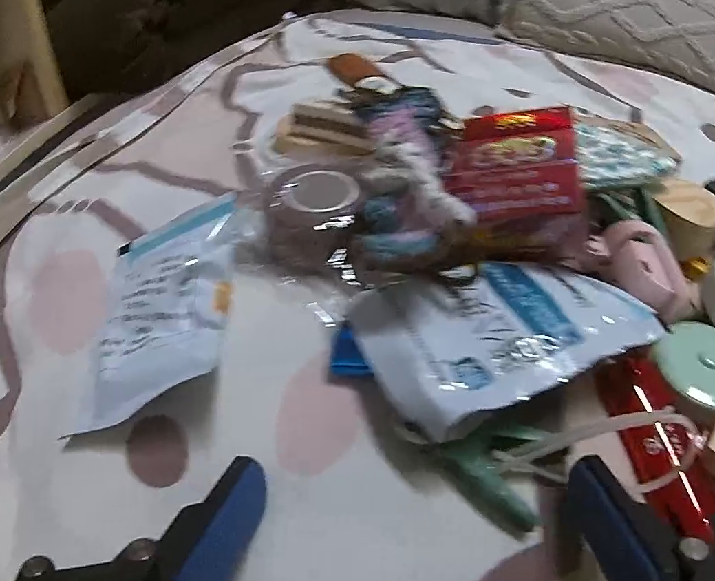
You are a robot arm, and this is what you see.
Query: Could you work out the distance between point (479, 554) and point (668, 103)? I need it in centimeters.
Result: Close to 43.0 cm.
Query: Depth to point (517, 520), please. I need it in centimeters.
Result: I'd say 9.9 cm.
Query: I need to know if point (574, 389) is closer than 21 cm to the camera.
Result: yes
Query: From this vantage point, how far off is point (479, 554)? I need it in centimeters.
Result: 9.4 cm or so.
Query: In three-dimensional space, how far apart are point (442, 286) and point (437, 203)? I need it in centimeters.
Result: Looks like 2.8 cm.
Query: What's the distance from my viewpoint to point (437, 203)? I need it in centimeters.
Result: It's about 12.9 cm away.
